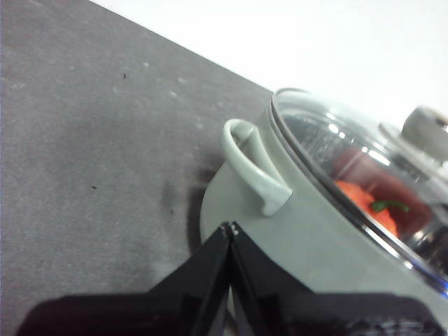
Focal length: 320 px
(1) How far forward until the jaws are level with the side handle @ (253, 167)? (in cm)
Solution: 6.1 cm.
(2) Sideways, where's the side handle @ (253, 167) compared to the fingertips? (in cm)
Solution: 1.4 cm to the right.
